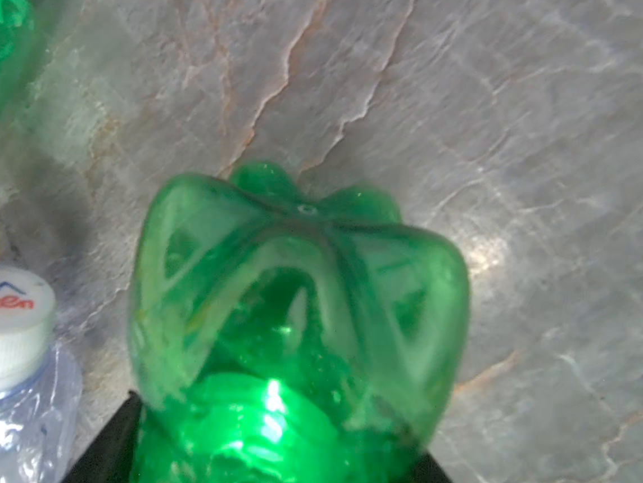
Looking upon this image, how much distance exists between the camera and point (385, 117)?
0.101m

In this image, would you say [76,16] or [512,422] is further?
[512,422]

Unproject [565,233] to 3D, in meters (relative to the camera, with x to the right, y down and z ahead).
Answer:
(0.060, -0.003, 0.109)

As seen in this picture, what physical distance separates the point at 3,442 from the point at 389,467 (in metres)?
0.095

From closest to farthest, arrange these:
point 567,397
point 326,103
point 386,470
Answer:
point 386,470
point 326,103
point 567,397

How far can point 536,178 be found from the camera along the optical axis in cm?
10.5

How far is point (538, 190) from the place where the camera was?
0.106 metres

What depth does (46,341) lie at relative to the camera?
97mm

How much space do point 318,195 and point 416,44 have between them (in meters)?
0.043

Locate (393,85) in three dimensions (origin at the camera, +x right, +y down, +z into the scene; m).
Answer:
(0.018, -0.038, 0.098)

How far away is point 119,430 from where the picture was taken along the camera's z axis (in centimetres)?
7.7

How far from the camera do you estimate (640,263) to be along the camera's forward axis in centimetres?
11.1

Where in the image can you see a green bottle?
(291, 286)

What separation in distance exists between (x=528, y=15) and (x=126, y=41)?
102 millimetres

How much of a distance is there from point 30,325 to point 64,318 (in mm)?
38

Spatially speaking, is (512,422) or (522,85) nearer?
(522,85)

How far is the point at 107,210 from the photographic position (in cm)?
11.0

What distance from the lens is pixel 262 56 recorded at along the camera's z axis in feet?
0.316
